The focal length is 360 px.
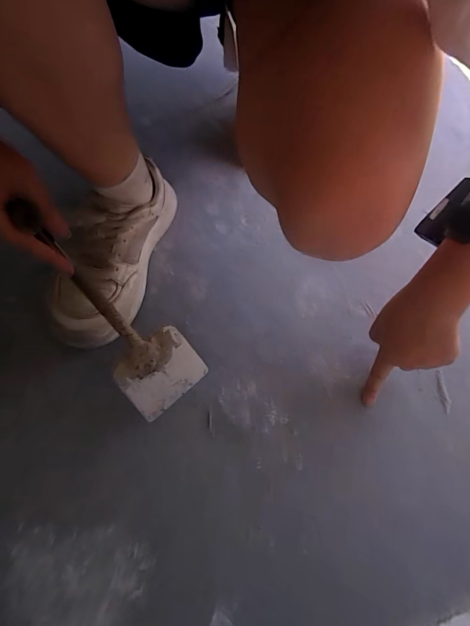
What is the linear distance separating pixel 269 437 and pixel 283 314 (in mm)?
158

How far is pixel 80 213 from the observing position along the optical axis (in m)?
0.42

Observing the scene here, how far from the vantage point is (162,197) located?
479mm

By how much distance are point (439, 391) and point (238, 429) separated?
0.835 feet

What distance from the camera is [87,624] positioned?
38.7 cm

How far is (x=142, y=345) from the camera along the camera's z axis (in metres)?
0.40

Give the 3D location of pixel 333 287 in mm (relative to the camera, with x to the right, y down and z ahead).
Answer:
(138, -38, 506)

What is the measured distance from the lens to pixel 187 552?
1.340 ft

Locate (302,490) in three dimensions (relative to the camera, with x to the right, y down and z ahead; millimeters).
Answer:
(76, 196, 428)

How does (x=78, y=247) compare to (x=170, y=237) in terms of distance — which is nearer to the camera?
(x=78, y=247)

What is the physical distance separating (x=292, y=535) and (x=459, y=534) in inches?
7.04

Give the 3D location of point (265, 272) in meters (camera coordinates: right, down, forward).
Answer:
(0.043, -0.062, 0.517)

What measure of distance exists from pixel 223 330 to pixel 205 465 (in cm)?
16.2

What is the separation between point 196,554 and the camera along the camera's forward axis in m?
0.41

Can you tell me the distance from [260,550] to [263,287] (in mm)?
304

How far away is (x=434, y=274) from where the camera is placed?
35.0 centimetres

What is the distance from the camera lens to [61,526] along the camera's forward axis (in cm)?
41.1

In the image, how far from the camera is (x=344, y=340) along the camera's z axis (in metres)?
0.48

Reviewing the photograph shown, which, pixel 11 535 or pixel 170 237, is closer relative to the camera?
pixel 11 535

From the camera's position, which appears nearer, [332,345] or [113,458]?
[113,458]

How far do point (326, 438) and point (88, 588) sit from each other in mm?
296
